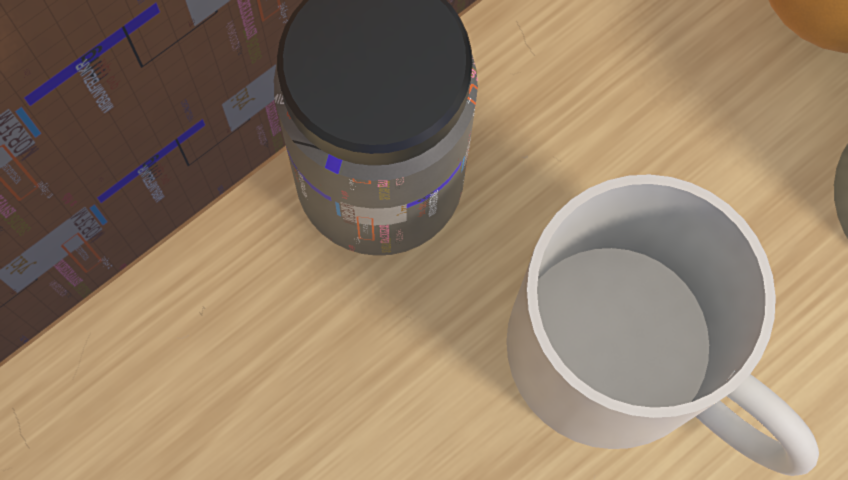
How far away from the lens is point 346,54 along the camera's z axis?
40.5 cm

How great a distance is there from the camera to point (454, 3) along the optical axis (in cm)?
104.3

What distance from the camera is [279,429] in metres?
0.49

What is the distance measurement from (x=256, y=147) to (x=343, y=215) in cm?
55.1

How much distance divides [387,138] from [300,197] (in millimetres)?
100

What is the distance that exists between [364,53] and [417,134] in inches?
1.15

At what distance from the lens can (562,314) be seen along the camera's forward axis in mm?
501

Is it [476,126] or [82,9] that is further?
[82,9]

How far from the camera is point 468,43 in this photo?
40.8 cm

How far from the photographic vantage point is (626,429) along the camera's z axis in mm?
442

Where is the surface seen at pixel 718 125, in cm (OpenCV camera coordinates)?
(11.1, -4.3, 52.5)

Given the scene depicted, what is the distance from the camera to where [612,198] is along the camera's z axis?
44.2 cm

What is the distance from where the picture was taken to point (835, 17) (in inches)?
19.28

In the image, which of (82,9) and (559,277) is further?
(82,9)

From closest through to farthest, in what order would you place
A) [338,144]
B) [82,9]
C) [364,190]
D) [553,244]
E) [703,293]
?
[338,144]
[364,190]
[553,244]
[703,293]
[82,9]

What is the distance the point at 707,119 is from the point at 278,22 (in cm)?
38.5

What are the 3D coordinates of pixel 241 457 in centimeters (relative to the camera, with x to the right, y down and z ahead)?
(-6.4, 7.7, 49.0)
